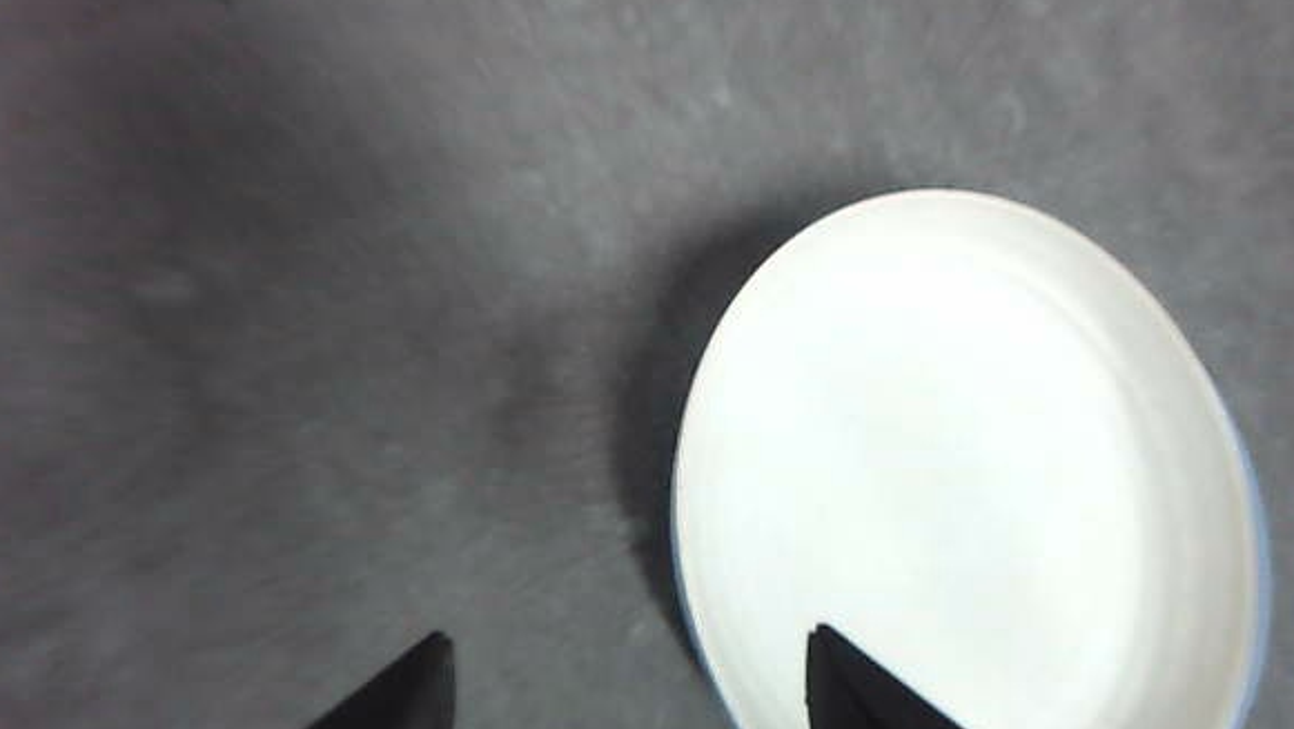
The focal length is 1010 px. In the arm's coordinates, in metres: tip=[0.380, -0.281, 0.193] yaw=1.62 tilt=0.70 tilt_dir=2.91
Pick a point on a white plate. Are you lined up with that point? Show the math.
White plate: pixel (961, 449)
Going straight down, the gripper lands at: (500, 704)
Offset right in the picture ~ 0.146 m
Offset up in the picture ~ 0.080 m
Picture right, in the arm's axes = (cos(yaw), sin(yaw)) = (cos(1.62), sin(1.62)) = (-0.049, 0.999)
Picture up, in the arm's axes = (-sin(yaw), cos(yaw)) = (-0.999, -0.049)
Move = offset right * picture right + offset up * picture up = 0.146 * (-0.049, 0.999) + 0.080 * (-0.999, -0.049) = (-0.087, 0.142) m
Goal = tip + move = (0.380, -0.281) + (-0.087, 0.142) = (0.293, -0.139) m
Length of the move = sqrt((-0.087)**2 + 0.142**2) = 0.167 m
Lined up (within 0.02 m)? 0.167 >= 0.02, so no
